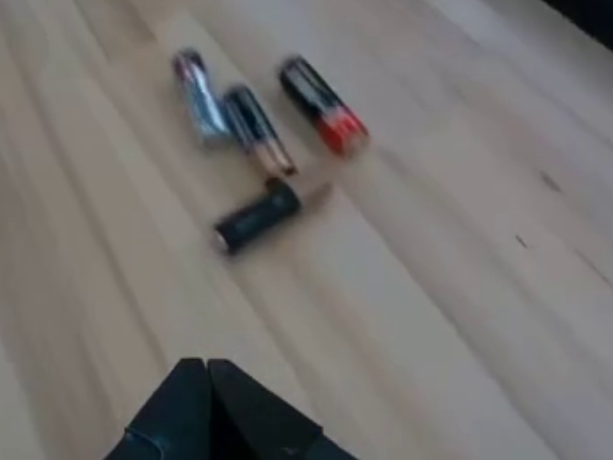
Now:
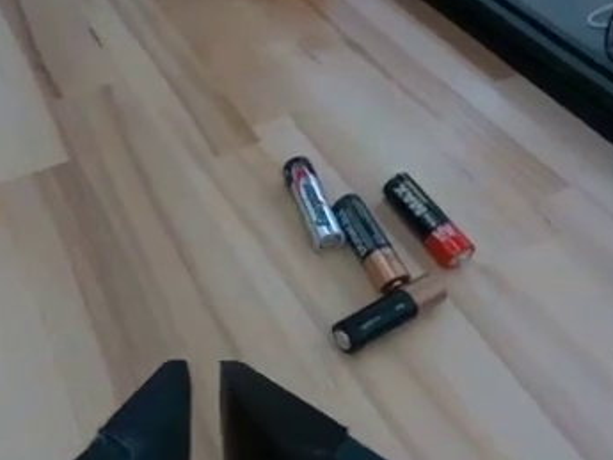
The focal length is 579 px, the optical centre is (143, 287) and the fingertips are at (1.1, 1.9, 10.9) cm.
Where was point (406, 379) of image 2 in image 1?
[289, 278]
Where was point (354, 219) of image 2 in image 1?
[239, 112]
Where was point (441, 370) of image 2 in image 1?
[325, 265]
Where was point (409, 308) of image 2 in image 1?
[290, 203]
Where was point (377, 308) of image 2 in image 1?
[255, 206]
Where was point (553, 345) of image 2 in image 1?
[448, 228]
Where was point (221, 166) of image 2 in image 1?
[113, 71]
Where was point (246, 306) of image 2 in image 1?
[127, 215]
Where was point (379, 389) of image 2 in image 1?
[259, 292]
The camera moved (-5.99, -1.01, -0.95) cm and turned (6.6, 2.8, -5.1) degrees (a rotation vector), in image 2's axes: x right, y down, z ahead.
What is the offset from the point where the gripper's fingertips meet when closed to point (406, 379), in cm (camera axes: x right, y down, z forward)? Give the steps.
Match in image 1: (289, 278)
Lens distortion: small
Corrected for the turn = (289, 278) rotated by (-6.6, -2.8, 5.1) degrees = (257, 356)
Disparity in x = 257 - 406 = -149 px
Pixels from centre = 257 - 143 = 114 px
Depth = (focal length · move right - pixels from centre · move ahead) / disparity = (579 · (-5.99) - 114 · (-0.95)) / (-149) = (-3468.21 - (-108.3)) / (-149) = -3359.91 / (-149) = 22.5 cm
Right of the camera = (x - centre x) · depth / focal length = (406 - 143) · 22.5 / 579 = 10.2 cm
Down from the camera = (y - centre y) · depth / focal length = (379 - 287) · 22.5 / 579 = 3.6 cm
Offset = (right, down, depth) - fingertips = (10.2, 3.6, 22.5) - (1.1, 1.9, 10.9) = (9.1, 1.7, 11.6) cm
Between the fingers? no
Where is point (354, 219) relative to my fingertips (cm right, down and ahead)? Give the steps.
Match in image 1: (239, 112)
Lens distortion: small
Corrected for the turn = (239, 112) rotated by (-6.6, -2.8, 5.1) degrees = (220, 191)
Disparity in x = 220 - 354 = -134 px
Pixels from centre = 220 - 143 = 77 px
Depth = (focal length · move right - pixels from centre · move ahead) / disparity = (579 · (-5.99) - 77 · (-0.95)) / (-134) = (-3468.21 - (-73.15)) / (-134) = -3395.06 / (-134) = 25.3 cm
Right of the camera = (x - centre x) · depth / focal length = (354 - 143) · 25.3 / 579 = 9.2 cm
Down from the camera = (y - centre y) · depth / focal length = (219 - 287) · 25.3 / 579 = -3.0 cm
Offset = (right, down, depth) - fingertips = (9.2, -3.0, 25.3) - (1.1, 1.9, 10.9) = (8.1, -4.9, 14.4) cm
Between the fingers? no
